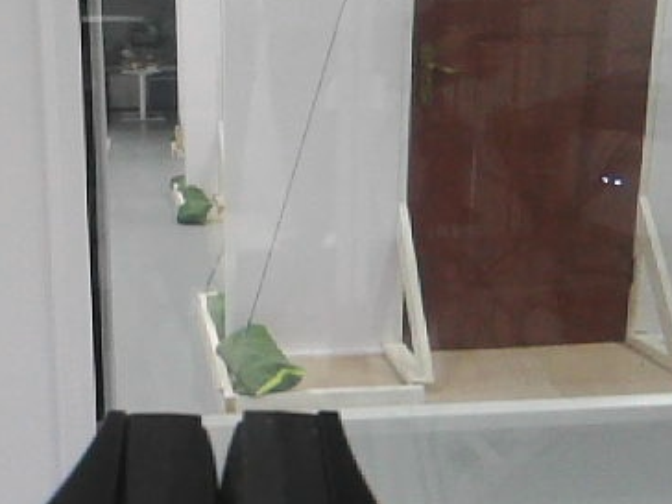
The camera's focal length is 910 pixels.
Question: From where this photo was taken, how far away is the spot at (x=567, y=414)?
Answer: Approximately 495 mm

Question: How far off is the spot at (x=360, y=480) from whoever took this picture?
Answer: Approximately 106 mm

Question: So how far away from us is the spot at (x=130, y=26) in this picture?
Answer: Approximately 429 mm

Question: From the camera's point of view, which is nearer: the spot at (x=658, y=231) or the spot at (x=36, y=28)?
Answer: The spot at (x=36, y=28)

